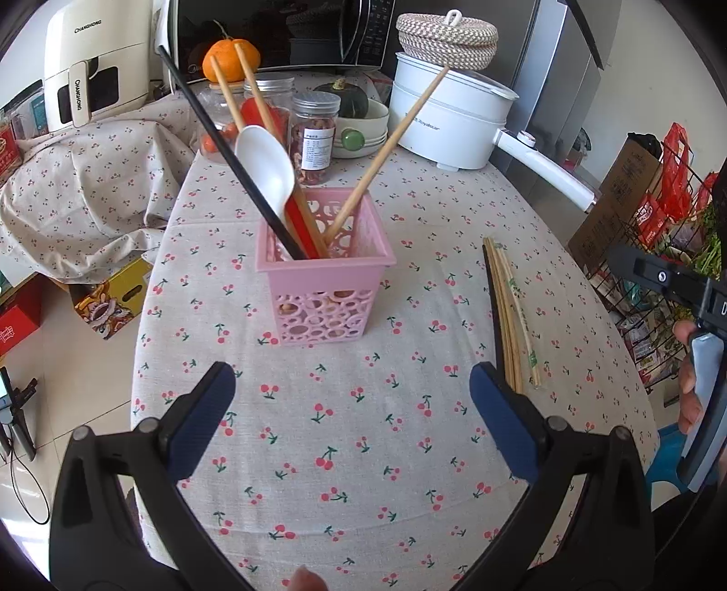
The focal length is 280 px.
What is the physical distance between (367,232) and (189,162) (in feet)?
1.46

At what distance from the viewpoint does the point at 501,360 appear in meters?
0.23

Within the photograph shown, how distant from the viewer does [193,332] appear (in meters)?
0.21

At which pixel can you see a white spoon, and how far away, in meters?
(266, 159), 0.150 meters

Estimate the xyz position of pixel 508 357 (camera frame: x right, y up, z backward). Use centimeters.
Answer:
(15.1, -6.9, -23.2)

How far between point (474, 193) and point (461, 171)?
0.239 ft

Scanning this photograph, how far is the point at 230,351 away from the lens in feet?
0.68

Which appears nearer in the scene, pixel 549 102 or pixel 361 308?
pixel 361 308

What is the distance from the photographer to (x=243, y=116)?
15.3 centimetres

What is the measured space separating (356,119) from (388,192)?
4.60 inches

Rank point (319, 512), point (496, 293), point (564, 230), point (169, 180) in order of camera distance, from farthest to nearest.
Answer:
point (564, 230) → point (169, 180) → point (496, 293) → point (319, 512)

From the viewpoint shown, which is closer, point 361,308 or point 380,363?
point 361,308

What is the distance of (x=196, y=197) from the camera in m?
0.31

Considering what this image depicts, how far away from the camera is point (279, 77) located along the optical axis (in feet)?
0.80

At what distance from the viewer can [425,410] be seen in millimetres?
199

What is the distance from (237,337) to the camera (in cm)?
21.5

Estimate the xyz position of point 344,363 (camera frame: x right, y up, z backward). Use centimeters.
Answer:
(-0.5, -6.1, -21.7)

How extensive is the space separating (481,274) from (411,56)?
364mm
